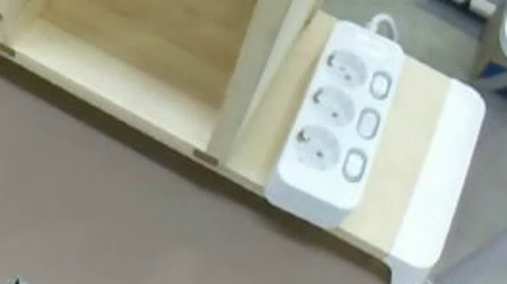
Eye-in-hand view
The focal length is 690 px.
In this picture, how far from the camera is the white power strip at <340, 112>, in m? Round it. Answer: Roughly 0.55 metres from the viewpoint.
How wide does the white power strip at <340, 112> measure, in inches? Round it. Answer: Maybe 3 inches.
